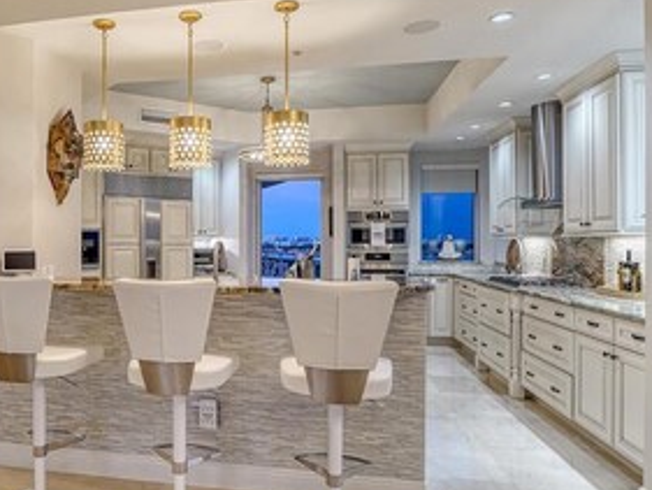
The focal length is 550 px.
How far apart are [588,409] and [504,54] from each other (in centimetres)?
232

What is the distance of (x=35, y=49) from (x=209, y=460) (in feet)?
8.77

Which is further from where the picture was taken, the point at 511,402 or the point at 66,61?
the point at 511,402

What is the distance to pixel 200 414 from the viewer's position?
9.68 feet

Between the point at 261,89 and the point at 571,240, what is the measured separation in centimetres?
330

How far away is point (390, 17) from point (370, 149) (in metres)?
4.02

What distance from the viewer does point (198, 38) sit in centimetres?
328

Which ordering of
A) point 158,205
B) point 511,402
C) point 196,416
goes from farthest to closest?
1. point 158,205
2. point 511,402
3. point 196,416

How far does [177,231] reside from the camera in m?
6.22

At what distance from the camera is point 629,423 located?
3.47 metres

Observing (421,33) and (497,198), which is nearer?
(421,33)

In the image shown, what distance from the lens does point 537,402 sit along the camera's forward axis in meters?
5.03

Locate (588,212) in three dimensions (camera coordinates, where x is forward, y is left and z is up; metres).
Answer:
(4.73, -1.86, 0.25)

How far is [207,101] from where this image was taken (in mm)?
6301

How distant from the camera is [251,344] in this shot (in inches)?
117

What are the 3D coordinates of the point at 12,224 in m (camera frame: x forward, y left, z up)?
(3.00, 1.90, 0.13)

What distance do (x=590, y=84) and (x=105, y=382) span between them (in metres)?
4.07

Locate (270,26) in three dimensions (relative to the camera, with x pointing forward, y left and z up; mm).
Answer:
(3195, 355, 1272)

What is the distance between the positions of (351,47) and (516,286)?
99.4 inches

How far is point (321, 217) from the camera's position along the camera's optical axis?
24.1ft

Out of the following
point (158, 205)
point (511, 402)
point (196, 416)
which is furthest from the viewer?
point (158, 205)

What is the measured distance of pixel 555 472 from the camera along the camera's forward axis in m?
3.58

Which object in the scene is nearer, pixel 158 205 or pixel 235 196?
pixel 158 205
